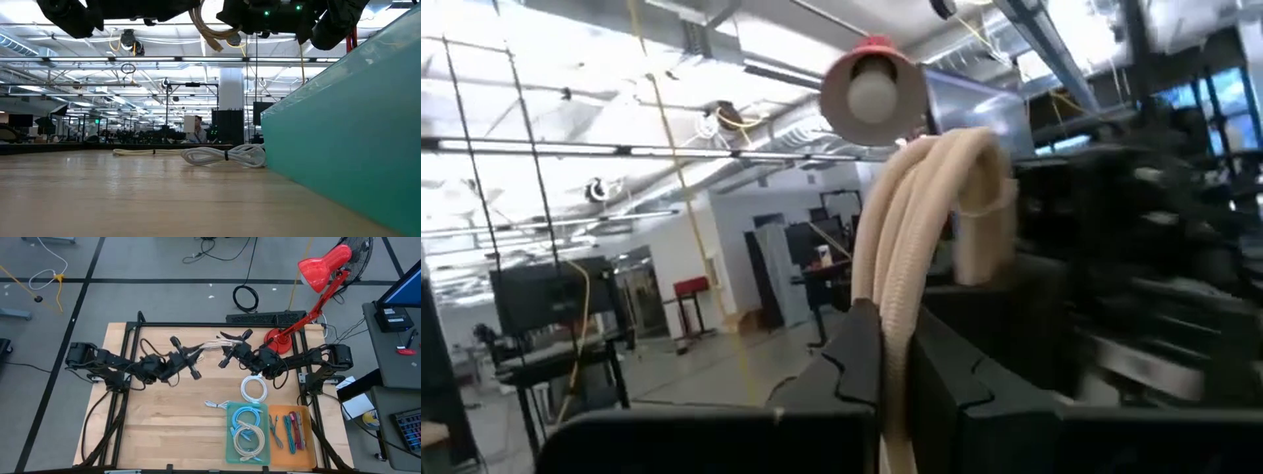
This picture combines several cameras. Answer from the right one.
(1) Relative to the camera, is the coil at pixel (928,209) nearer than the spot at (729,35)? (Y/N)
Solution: Y.
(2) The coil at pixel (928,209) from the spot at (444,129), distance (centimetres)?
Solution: Approximately 473.6 centimetres.
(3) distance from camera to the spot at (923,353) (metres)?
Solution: Approximately 0.077 metres.
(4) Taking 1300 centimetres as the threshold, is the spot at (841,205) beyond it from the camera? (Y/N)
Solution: N.
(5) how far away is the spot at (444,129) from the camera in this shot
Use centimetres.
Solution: Approximately 340.8 centimetres.
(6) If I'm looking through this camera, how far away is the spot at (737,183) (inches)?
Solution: Approximately 220.8 inches.
